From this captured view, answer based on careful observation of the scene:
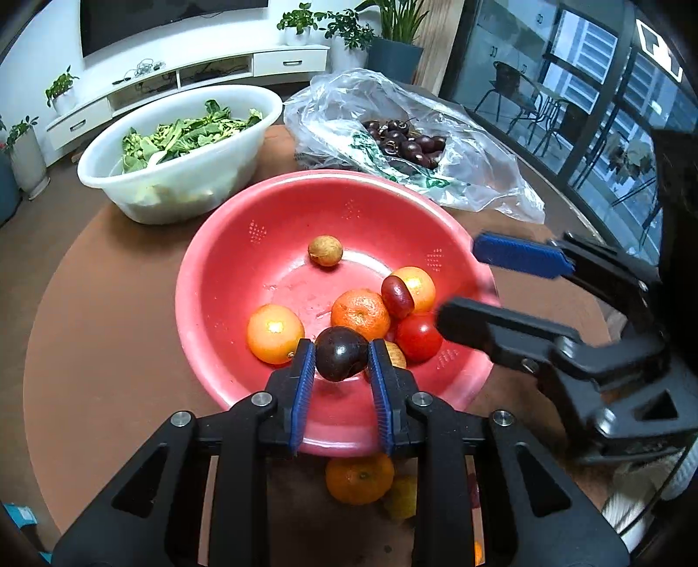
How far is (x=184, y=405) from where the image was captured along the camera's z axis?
14.8 centimetres

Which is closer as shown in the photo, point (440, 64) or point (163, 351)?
point (163, 351)

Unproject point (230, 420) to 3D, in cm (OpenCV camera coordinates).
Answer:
(-3.1, 4.0, 6.5)

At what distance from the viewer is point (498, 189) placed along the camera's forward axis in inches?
11.17

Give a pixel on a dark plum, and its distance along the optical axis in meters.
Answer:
(340, 354), 0.127 meters

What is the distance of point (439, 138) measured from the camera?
0.318 metres

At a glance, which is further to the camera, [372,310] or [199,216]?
[199,216]

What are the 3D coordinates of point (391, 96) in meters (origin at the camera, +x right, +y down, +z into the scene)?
(0.063, -0.226, 0.274)

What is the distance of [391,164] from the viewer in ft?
0.836

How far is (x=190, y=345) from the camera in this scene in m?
0.117

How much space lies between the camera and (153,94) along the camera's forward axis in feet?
3.771

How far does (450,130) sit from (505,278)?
207 mm

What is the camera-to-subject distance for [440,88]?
1.858 metres

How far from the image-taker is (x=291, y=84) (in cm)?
162.5

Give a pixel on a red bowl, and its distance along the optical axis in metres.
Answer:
(227, 262), 0.172 metres

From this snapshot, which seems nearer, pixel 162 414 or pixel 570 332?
pixel 570 332

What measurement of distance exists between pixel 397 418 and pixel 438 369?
0.091m

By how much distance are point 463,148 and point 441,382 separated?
28.8cm

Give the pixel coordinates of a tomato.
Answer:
(419, 336)

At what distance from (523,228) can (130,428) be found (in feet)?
1.565

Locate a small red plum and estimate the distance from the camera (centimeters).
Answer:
(396,297), 17.1 centimeters

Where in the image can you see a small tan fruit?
[325,249]
